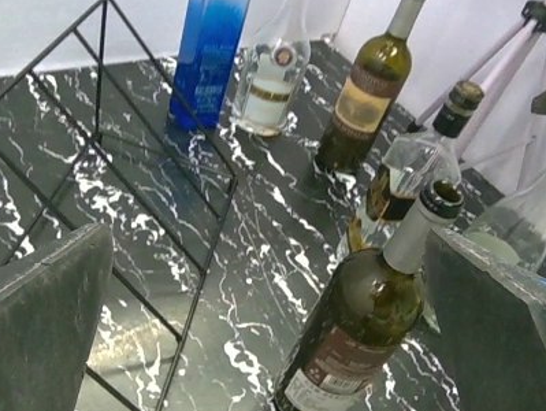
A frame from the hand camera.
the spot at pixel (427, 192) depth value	13.7 inches
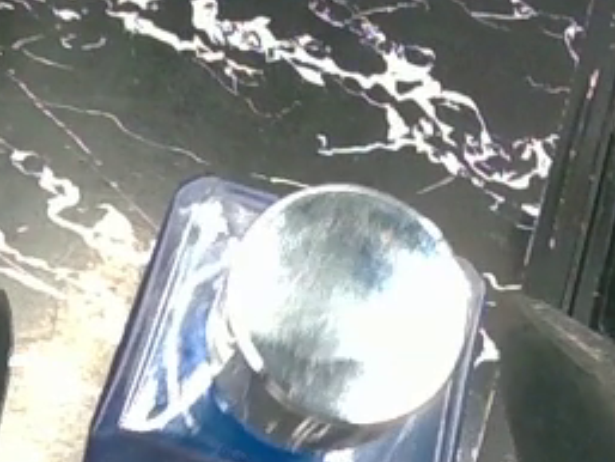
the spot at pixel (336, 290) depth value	4.9 inches
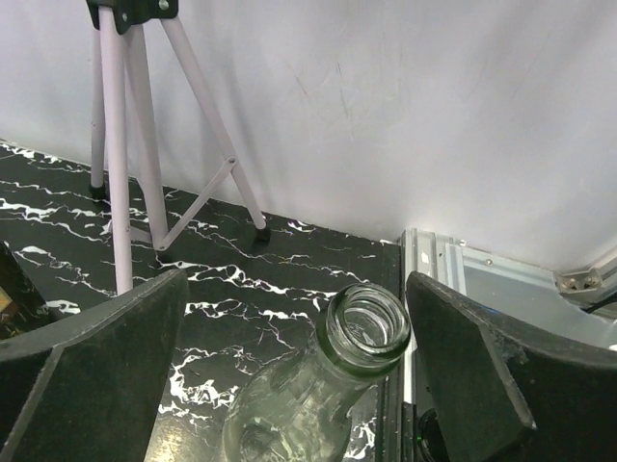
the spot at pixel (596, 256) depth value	21.4 inches
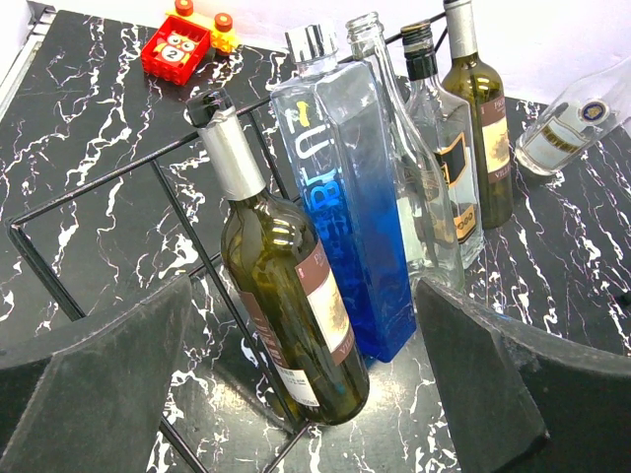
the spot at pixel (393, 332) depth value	15.0 inches
